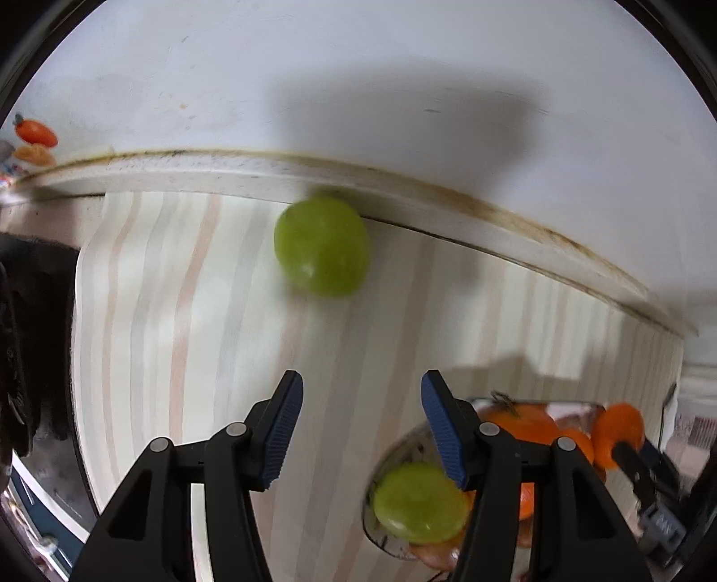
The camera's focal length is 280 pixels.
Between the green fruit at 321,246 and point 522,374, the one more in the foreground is the green fruit at 321,246.
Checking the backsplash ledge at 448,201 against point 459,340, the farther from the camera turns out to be point 459,340.
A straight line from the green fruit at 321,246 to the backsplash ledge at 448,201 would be 3.0 in long.
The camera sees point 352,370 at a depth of 6.8 in.
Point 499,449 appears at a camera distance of 2.5 in.
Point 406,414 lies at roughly 6.9 in from the camera.
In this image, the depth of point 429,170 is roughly 5.2 in.
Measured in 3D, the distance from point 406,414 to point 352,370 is 1.9 in.
